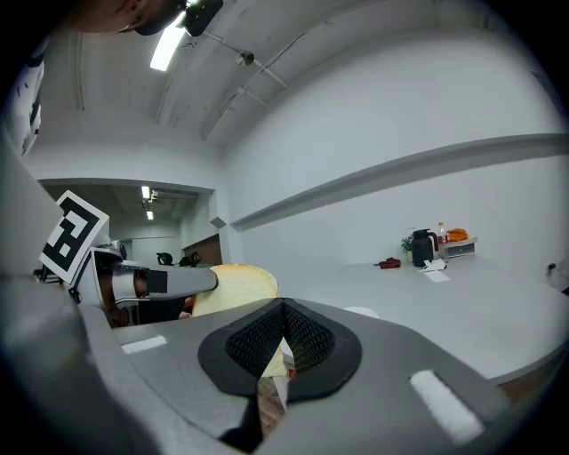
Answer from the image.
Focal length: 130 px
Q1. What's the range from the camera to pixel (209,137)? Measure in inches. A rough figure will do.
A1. Roughly 75 inches

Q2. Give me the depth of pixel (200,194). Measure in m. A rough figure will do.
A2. Roughly 3.15 meters

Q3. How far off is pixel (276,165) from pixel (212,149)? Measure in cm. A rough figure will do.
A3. Roughly 158 centimeters

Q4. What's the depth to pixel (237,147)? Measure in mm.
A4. Roughly 1914 millimeters

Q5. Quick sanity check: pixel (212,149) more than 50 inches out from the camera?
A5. Yes

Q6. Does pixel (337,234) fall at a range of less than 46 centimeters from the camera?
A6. No

